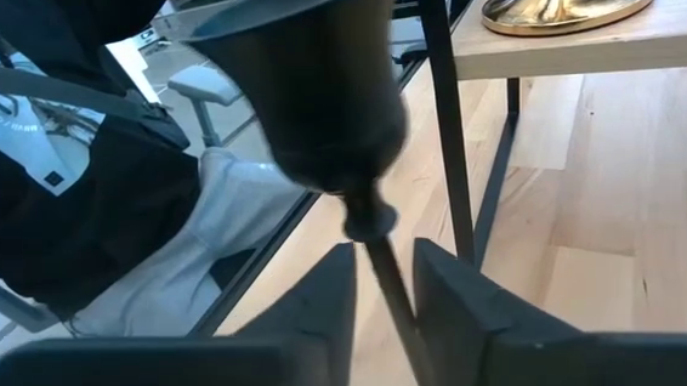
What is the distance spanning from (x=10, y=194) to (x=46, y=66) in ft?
0.712

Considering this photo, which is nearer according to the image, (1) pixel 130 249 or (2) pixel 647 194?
(2) pixel 647 194

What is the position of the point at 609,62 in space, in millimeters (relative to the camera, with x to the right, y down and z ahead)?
(98, -48, 141)

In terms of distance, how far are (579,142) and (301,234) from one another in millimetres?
243

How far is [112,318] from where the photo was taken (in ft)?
2.190

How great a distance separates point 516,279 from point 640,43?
0.491 feet

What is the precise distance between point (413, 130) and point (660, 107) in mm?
212

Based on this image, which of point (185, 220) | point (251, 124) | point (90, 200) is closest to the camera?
point (90, 200)

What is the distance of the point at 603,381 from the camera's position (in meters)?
0.039

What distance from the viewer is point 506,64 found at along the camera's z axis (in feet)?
0.519

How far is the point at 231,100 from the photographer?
873 millimetres

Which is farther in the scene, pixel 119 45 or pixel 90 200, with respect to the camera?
pixel 119 45

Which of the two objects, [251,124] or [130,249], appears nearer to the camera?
[130,249]

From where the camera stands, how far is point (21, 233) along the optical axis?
621 millimetres

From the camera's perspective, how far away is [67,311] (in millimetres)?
715

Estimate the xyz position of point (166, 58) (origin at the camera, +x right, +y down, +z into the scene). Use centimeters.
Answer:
(-201.0, -152.9, 444.8)

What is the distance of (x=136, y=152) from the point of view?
687 millimetres

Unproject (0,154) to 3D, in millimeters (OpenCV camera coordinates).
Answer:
(-512, -57, 586)

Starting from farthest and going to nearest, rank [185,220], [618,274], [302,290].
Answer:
[185,220], [618,274], [302,290]

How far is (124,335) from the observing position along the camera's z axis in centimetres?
65.4

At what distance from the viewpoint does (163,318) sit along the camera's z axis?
68.0 centimetres

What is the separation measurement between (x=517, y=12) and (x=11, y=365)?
191 mm

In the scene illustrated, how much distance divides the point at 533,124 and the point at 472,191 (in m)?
0.103
